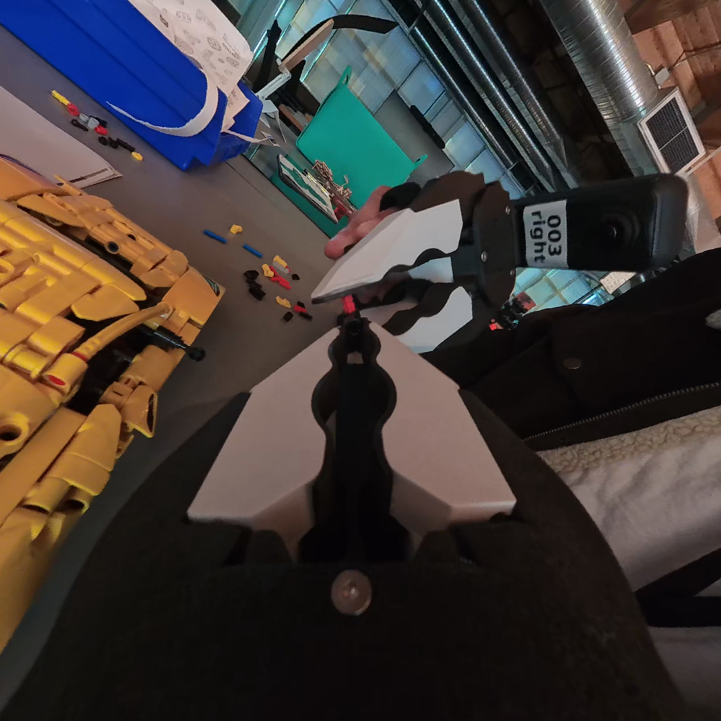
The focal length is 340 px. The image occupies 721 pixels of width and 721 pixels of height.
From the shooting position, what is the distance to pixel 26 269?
0.110 m

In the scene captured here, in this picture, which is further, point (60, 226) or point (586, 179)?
point (586, 179)

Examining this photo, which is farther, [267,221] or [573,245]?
[267,221]

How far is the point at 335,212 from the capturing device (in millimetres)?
955

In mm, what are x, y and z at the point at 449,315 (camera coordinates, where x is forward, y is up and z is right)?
(186, 25, 49)

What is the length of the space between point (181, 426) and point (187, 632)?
0.535 ft

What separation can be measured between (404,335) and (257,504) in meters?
0.112

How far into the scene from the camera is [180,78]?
34.3 cm

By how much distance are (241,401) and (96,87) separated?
18.42 inches

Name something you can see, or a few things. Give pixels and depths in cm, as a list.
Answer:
- red pin [348,303]: 14.3 cm

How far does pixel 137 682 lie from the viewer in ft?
0.137

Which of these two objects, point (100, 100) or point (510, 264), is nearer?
point (510, 264)

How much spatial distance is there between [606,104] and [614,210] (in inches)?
165.63

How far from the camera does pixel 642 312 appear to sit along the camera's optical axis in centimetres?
29.0

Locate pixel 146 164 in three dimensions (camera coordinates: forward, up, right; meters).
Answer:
(0.354, 0.208, -0.226)

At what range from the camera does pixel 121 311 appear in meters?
0.127

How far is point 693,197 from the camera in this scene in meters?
3.343

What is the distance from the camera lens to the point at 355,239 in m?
0.191
